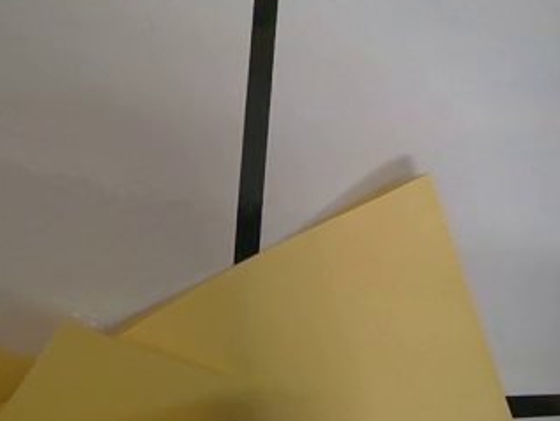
A string stretched from the folded paper at pixel (340,310) to the spot at (283,181) would measure 2.1 centimetres.
Along the camera's viewing axis, the folded paper at pixel (340,310) is 10.3 centimetres out.
distance from the spot at (304,89) to the spot at (92,413) is roughly 5.4 centimetres
From the lens, the spot at (401,59) is about 11.4 centimetres away.
